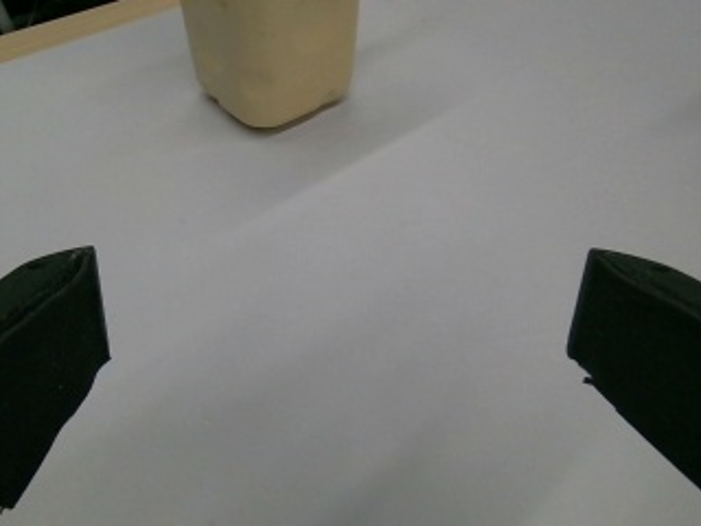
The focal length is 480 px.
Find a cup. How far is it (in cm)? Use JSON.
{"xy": [272, 58], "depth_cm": 24.7}
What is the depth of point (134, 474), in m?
0.164
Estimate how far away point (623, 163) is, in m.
0.266
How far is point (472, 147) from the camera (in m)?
0.275
